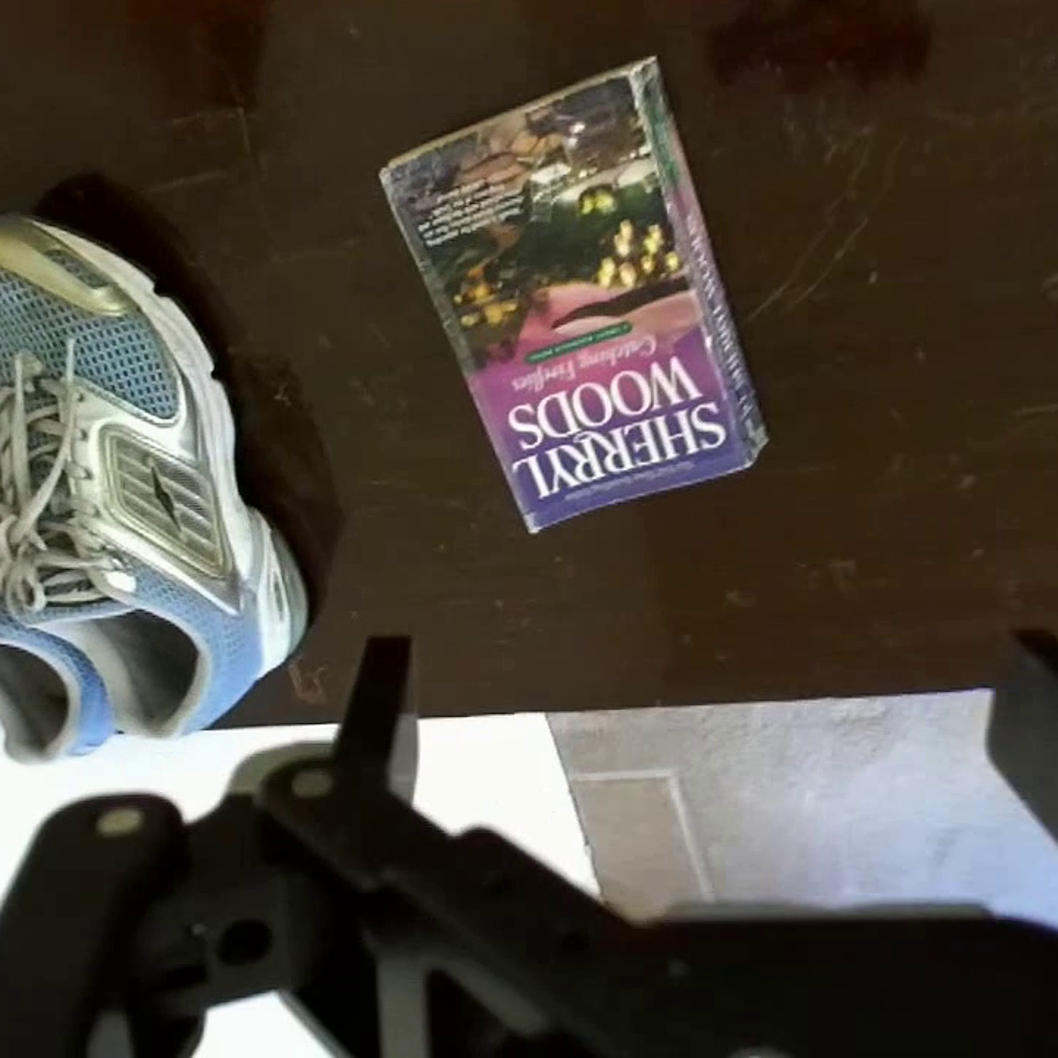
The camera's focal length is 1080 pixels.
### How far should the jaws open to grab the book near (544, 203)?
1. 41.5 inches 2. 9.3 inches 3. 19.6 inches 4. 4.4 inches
4

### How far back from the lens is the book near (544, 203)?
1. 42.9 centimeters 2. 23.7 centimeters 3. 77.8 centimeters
1

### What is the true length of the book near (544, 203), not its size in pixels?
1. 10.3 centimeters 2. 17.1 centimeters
2

